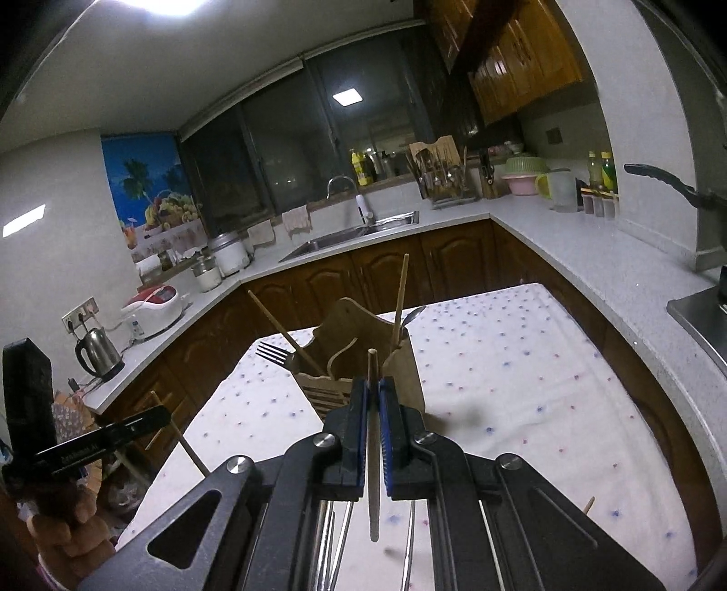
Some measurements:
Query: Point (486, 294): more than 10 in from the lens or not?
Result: Yep
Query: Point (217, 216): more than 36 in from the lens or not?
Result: Yep
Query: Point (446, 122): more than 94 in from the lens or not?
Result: Nope
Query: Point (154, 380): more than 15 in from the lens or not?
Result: Yep
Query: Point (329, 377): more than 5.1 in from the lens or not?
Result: Yep
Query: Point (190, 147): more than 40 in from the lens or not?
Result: Yep
